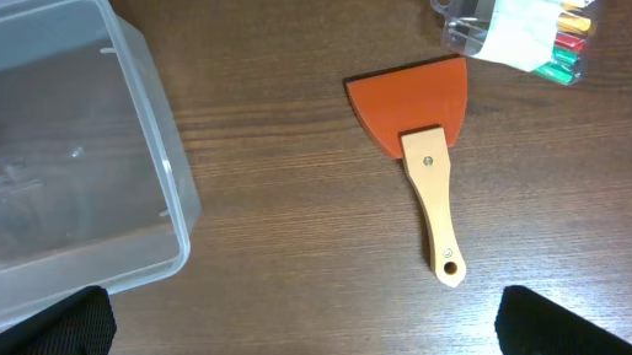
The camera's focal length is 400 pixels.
Does the orange scraper near (410, 100) appear on the right-hand side relative to the gripper?

yes

image from the wrist: is it up or down to get on the container near (519, 16)

up

Which way should I jog the tool to line it up with the container near (519, 16), left or right?

right

Is the container near (519, 16) still farther away than 40 centimeters along the line the tool tip is pointing?

no

Tell me whether the jaws would still fall short of the orange scraper near (410, 100) once pushed 60 centimeters along their axis.

no

